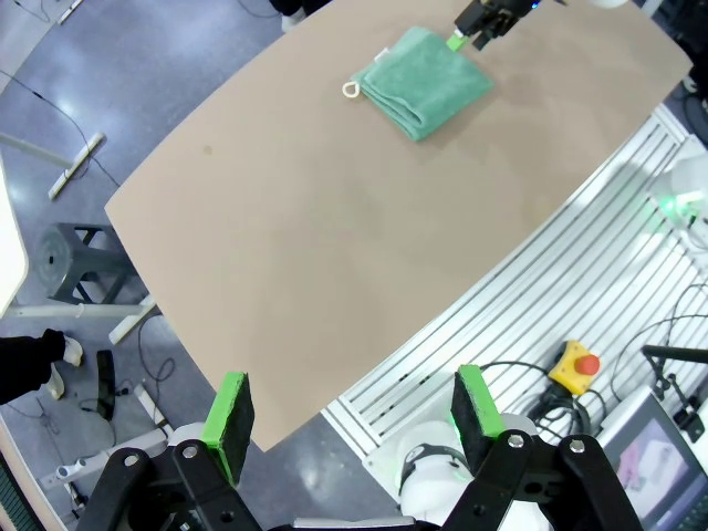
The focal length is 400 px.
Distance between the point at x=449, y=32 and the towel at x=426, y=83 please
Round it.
~0.13 m
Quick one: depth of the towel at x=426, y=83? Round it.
~0.65 m
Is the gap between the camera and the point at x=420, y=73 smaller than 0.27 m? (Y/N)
N
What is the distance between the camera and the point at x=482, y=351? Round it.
~0.73 m
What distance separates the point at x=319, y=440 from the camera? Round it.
~1.52 m
